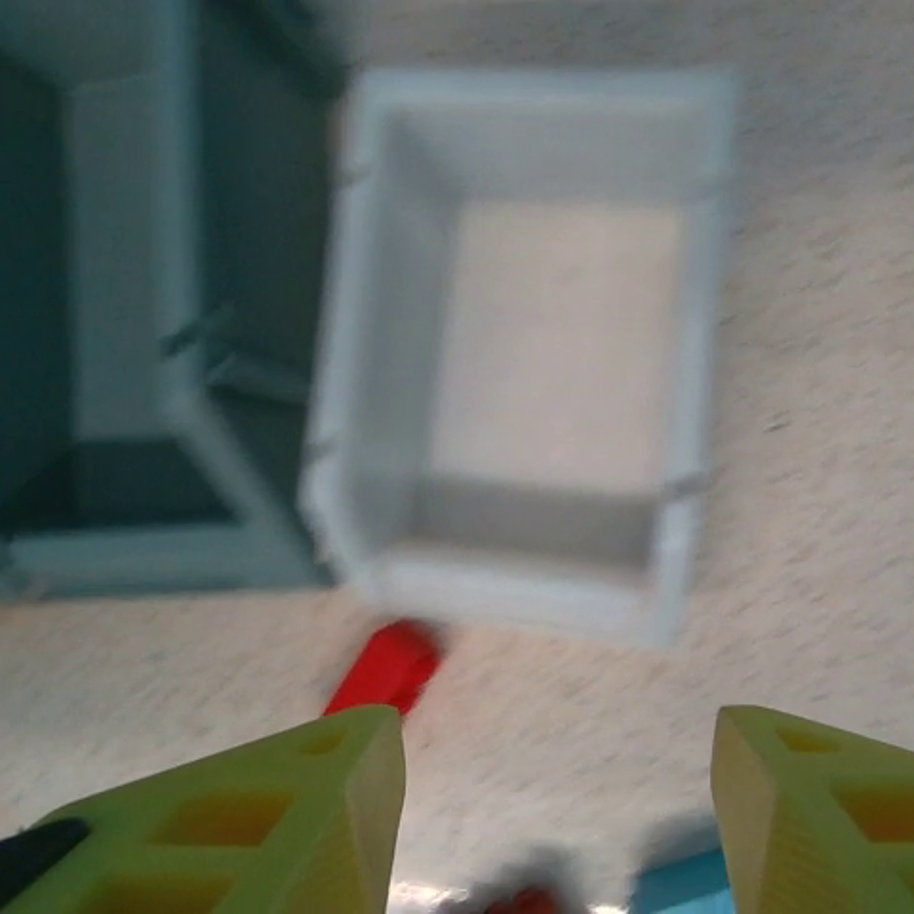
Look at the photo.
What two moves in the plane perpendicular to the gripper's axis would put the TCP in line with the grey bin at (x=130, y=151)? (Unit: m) The gripper should go 0.194 m to the left and 0.051 m up.
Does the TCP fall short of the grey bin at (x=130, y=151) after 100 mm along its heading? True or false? true
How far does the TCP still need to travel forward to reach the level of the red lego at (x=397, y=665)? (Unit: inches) Around 5.8 in to go.
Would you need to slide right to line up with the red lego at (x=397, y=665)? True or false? false
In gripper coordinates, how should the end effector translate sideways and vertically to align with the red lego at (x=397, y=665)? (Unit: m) In the gripper frame, pointing the fingers straight at the red lego at (x=397, y=665) calls for a shift of 0.057 m to the left and 0.117 m down.
